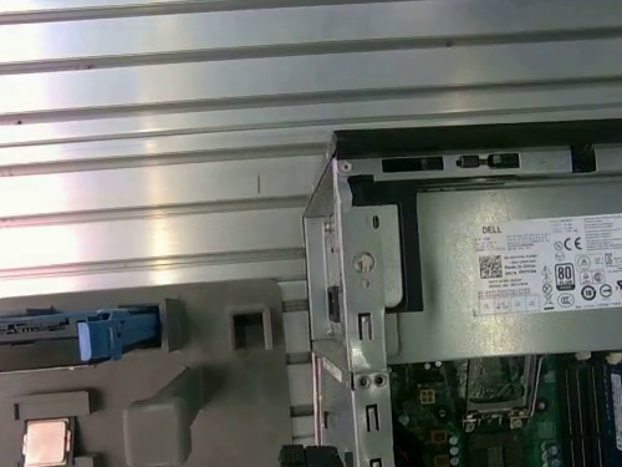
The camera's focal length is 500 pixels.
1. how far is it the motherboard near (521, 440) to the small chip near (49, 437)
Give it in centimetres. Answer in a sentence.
Between the motherboard near (521, 440) and the small chip near (49, 437), the distance is 34.3 centimetres.
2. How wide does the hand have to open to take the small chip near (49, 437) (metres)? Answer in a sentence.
A gripper closing on the small chip near (49, 437) needs an opening of about 0.034 metres.
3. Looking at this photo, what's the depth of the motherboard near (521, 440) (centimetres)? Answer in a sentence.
From the viewpoint of this photo, the motherboard near (521, 440) is 35.7 centimetres away.
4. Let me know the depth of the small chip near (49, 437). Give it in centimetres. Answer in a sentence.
The z-distance from the camera to the small chip near (49, 437) is 35.3 centimetres.
